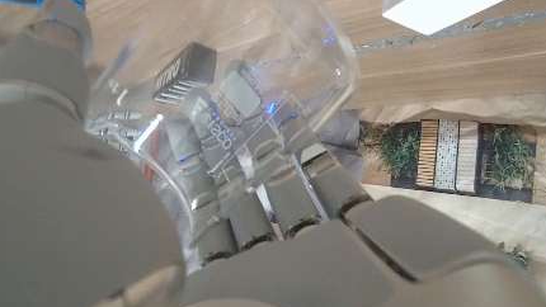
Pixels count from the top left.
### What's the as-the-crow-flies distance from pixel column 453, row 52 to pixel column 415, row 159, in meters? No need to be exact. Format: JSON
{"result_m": 0.22}

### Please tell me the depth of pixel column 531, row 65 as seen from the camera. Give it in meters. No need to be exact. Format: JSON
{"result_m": 0.41}

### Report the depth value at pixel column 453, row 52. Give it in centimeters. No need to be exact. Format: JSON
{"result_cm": 38}

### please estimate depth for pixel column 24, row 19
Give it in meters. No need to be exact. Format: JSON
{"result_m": 0.31}

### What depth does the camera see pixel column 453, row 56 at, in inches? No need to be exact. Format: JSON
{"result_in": 15}

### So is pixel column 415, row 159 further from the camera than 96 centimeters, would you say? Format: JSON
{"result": false}

